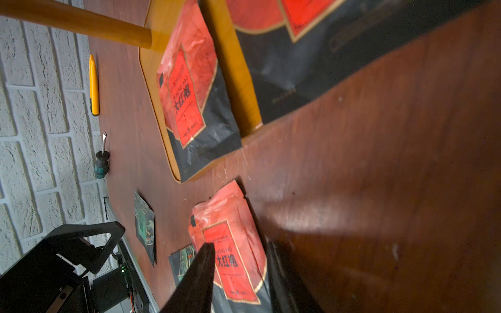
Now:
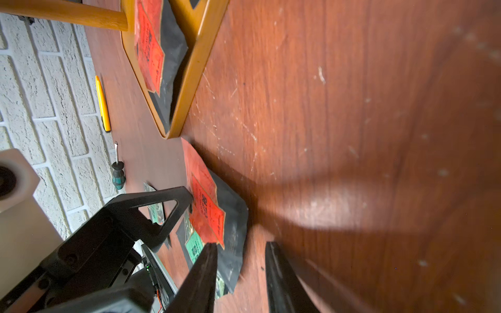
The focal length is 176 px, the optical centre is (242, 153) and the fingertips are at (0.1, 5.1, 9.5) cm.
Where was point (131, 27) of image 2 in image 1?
[155, 48]
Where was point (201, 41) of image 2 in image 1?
[254, 133]
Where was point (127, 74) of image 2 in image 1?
[135, 79]
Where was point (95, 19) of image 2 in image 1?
[116, 35]
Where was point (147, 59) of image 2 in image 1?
[175, 105]
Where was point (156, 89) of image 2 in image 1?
[181, 140]
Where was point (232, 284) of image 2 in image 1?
out of view
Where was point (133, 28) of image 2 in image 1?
[161, 56]
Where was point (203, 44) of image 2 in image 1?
[255, 135]
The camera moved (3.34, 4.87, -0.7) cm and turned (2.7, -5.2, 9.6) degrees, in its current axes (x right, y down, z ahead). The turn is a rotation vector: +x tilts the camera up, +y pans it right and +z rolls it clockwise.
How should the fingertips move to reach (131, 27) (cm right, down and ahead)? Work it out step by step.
In image 1: (155, 48)
Lens distortion: small
Without the rotation = (155, 48) rotated by (-2.7, 5.2, -9.6) degrees = (162, 77)
Parallax in y = 77 - 27 = 50 px
Pixels from centre = 77 - 153 = -76 px
Depth = (focal length × move down - pixels from centre × move ahead) / parallax = (176 × 4.87 - (-76) × (-0.7)) / 50 = (857.12 - 53.2) / 50 = 803.92 / 50 = 16.1 cm
Right of the camera ≈ -10.2 cm
Down from the camera ≈ -10.8 cm
Offset = (right, down, depth) - fingertips = (-10.2, -10.8, 16.1) - (0.1, 5.1, 9.5) = (-10.3, -15.9, 6.6) cm
Between the fingers? no
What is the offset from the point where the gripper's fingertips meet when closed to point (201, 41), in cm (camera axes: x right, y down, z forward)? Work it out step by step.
In image 1: (254, 133)
Lens distortion: small
Without the rotation = (254, 133) rotated by (-2.7, 5.2, -9.6) degrees = (267, 138)
Parallax in y = 138 - 41 = 97 px
Pixels from centre = 138 - 153 = -15 px
Depth = (focal length × move down - pixels from centre × move ahead) / parallax = (176 × 4.87 - (-15) × (-0.7)) / 97 = (857.12 - 10.5) / 97 = 846.62 / 97 = 8.7 cm
Right of the camera ≈ -2.0 cm
Down from the camera ≈ -5.2 cm
Offset = (right, down, depth) - fingertips = (-2.0, -5.2, 8.7) - (0.1, 5.1, 9.5) = (-2.1, -10.3, -0.8) cm
Between the fingers? no
